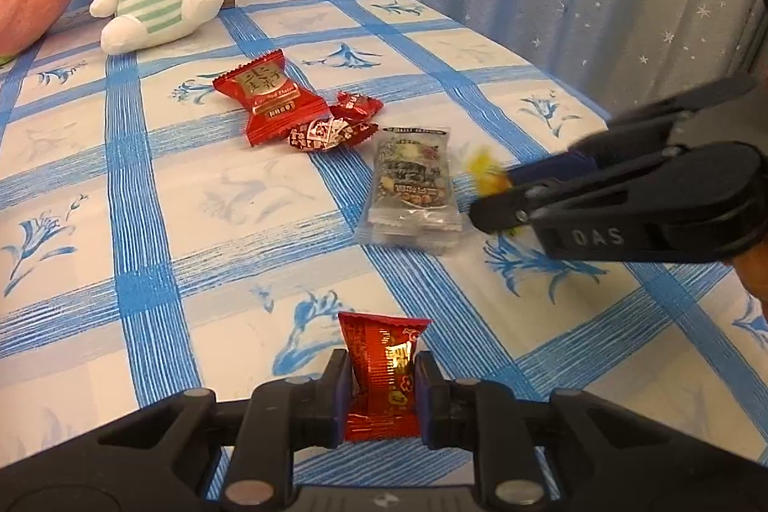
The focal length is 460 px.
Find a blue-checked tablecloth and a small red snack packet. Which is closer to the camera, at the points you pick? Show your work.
Blue-checked tablecloth: pixel (151, 241), depth ≈ 20.7 cm
Small red snack packet: pixel (384, 374), depth ≈ 14.7 cm
Depths: 14.7 < 20.7
Closer: small red snack packet
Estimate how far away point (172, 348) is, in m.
0.171
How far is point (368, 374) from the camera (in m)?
0.147
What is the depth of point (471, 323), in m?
0.195
